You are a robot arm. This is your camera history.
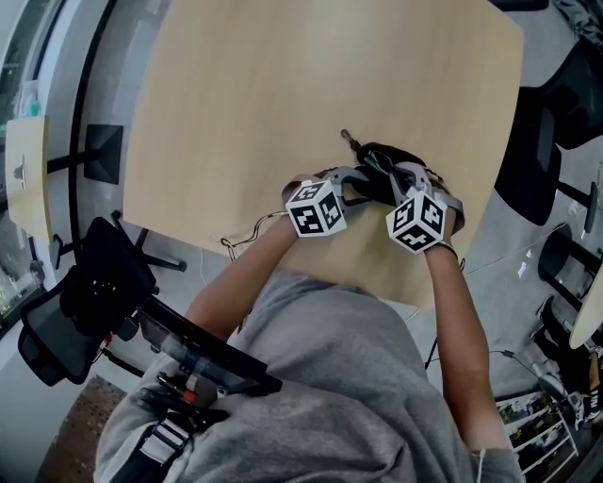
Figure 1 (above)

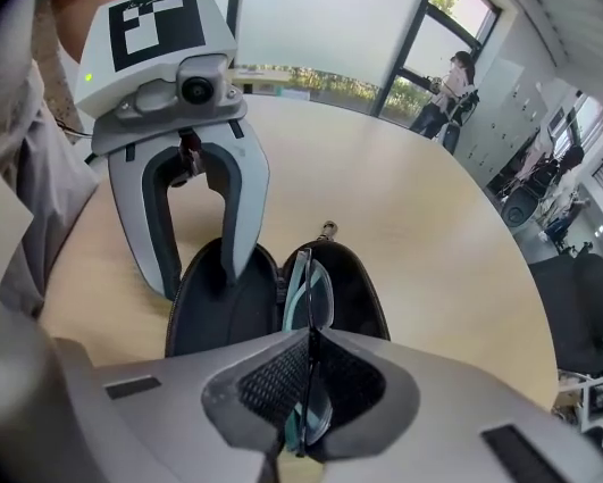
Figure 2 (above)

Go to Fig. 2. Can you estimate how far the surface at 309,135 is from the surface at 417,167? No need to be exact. approximately 28 centimetres
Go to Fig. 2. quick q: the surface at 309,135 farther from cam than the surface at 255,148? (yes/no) yes
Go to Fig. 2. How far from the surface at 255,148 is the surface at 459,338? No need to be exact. approximately 30 centimetres
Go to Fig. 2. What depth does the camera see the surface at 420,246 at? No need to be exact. approximately 22 centimetres
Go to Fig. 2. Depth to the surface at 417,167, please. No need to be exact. approximately 36 centimetres
